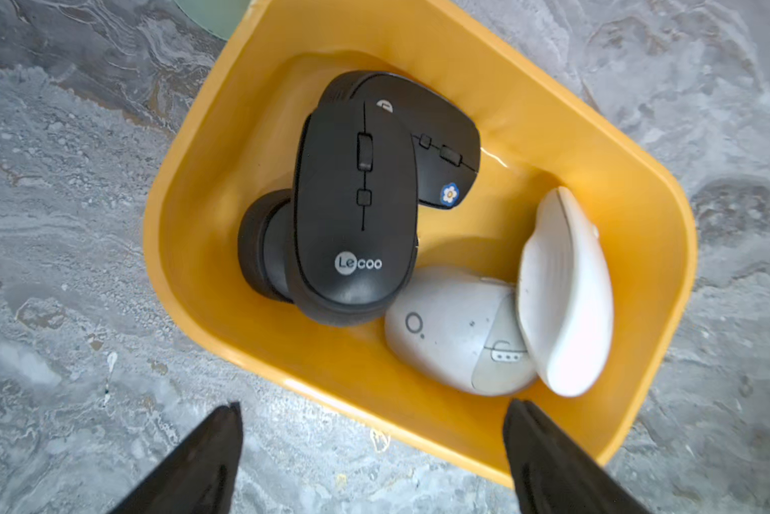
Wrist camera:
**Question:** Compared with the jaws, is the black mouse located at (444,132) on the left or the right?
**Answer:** Right.

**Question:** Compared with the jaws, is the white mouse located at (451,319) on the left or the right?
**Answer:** Right.

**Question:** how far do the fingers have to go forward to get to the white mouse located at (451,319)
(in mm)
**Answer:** Approximately 78 millimetres.

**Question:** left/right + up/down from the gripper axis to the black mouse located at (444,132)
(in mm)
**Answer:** Right by 39 millimetres, then up by 45 millimetres.

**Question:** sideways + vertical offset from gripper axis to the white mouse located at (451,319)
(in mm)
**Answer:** Right by 41 millimetres, then down by 37 millimetres.

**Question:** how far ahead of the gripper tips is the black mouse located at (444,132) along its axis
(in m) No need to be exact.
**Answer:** Approximately 0.12 metres.

